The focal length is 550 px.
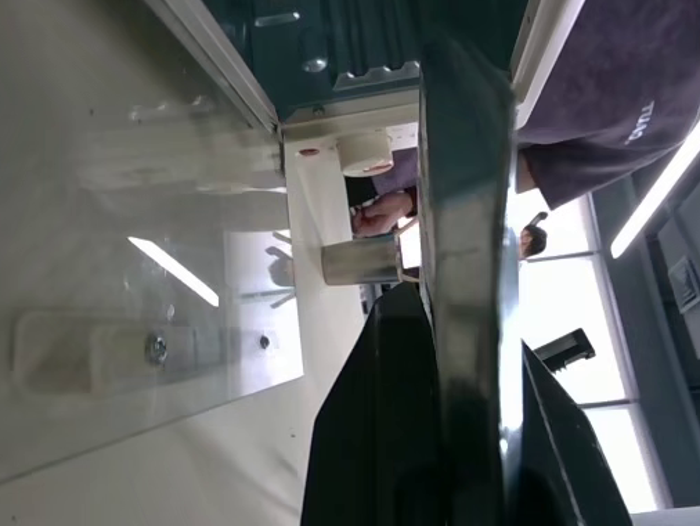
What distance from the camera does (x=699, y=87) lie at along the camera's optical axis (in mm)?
848

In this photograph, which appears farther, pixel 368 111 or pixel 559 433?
pixel 368 111

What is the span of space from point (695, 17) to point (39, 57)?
950 mm

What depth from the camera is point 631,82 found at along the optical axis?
836 mm

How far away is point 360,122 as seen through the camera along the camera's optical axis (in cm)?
36.3

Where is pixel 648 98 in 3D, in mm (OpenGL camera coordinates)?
(482, 266, -847)

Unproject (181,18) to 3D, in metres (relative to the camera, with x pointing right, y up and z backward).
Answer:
(-0.067, 0.097, -0.220)

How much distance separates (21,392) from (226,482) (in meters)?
0.126

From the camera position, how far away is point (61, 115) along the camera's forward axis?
0.541 feet

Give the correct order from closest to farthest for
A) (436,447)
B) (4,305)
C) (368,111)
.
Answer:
(436,447), (4,305), (368,111)

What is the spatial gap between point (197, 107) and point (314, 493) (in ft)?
0.685

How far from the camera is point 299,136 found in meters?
0.372

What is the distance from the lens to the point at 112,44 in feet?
0.615

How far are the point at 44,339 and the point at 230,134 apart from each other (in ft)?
0.491

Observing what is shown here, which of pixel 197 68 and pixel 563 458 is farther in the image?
pixel 197 68

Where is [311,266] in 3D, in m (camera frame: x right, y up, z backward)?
(-0.029, -0.003, -0.428)

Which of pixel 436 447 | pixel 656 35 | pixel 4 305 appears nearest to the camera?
pixel 436 447

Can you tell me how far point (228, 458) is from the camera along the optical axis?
25.3cm

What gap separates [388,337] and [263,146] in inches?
10.37

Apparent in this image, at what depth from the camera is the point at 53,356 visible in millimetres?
156

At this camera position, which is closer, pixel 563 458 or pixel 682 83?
pixel 563 458

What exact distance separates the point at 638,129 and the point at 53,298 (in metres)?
0.941

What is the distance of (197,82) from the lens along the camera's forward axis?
0.241 metres
